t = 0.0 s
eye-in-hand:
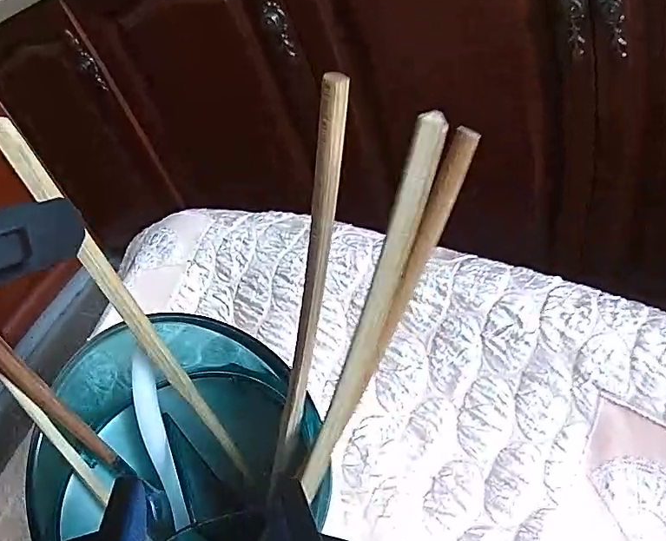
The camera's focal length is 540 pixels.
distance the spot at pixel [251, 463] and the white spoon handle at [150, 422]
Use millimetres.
About 47mm

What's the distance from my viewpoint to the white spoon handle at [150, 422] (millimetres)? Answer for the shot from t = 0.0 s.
About 208mm

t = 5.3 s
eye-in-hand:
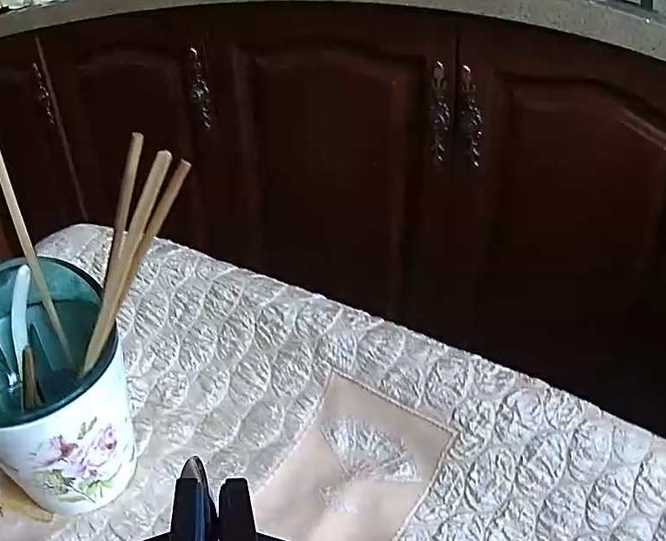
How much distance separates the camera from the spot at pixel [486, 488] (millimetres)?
About 322mm

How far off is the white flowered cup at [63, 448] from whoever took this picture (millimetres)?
About 264mm

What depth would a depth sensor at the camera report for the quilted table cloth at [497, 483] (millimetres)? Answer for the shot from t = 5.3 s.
About 322mm

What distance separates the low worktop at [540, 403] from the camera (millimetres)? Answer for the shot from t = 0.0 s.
About 266mm

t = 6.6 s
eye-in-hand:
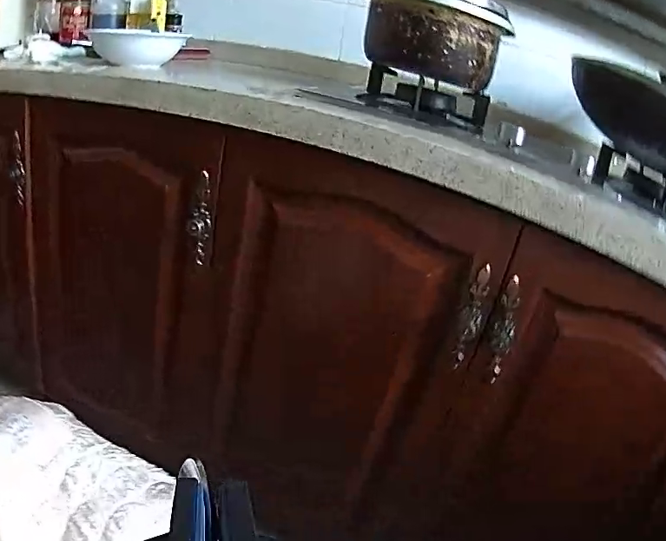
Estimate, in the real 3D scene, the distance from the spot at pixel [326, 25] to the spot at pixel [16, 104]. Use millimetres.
About 696mm

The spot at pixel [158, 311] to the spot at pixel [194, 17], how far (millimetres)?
About 824mm

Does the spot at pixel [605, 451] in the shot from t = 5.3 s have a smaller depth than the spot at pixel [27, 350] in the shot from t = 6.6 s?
Yes

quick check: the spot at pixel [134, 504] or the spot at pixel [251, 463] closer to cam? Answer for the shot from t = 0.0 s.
The spot at pixel [134, 504]

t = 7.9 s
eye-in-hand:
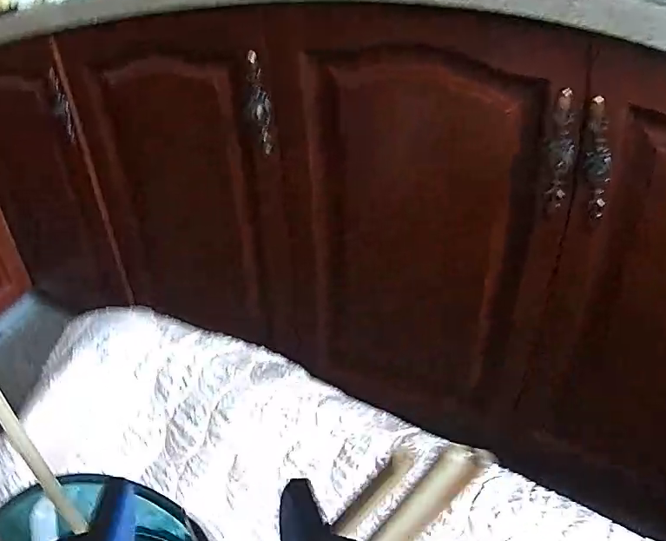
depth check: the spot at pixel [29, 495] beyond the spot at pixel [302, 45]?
No

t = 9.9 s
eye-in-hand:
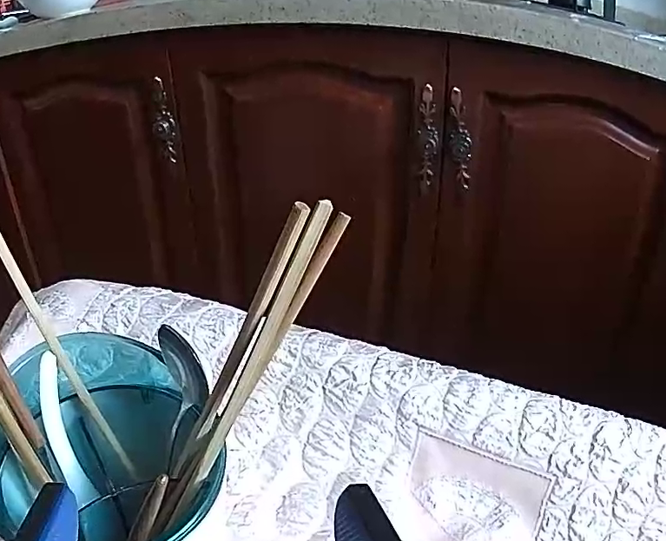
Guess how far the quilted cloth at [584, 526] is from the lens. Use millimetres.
About 302mm

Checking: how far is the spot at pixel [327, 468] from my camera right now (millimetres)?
About 348mm

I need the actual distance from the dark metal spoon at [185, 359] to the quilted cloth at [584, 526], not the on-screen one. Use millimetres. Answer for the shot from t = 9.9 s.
About 281mm

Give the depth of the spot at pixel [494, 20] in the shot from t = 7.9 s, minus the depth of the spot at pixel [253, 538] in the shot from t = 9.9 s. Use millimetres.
230mm

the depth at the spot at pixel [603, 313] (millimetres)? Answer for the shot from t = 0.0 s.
About 262mm

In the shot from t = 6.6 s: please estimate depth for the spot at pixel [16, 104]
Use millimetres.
About 806mm

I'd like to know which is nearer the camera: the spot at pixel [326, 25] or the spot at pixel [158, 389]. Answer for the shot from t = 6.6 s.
The spot at pixel [158, 389]

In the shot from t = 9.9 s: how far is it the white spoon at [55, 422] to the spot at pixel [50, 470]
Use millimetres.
About 25mm

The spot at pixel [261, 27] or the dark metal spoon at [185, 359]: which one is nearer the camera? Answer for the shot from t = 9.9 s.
The dark metal spoon at [185, 359]

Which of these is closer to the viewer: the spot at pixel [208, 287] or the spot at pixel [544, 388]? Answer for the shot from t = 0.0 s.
The spot at pixel [544, 388]

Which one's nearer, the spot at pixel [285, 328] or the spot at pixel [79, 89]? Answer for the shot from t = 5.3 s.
The spot at pixel [285, 328]

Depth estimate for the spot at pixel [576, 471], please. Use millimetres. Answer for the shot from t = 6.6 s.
About 668mm

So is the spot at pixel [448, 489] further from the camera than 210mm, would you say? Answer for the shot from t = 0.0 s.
Yes

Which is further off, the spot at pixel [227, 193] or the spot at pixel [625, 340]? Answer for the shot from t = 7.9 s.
The spot at pixel [227, 193]

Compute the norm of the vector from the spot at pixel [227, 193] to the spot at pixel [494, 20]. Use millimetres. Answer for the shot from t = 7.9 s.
About 489mm

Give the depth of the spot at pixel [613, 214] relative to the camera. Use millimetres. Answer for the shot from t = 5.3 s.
About 700mm

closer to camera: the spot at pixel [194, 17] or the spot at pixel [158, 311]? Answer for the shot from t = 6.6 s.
The spot at pixel [158, 311]

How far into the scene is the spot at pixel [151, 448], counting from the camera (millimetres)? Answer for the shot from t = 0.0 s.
About 210mm

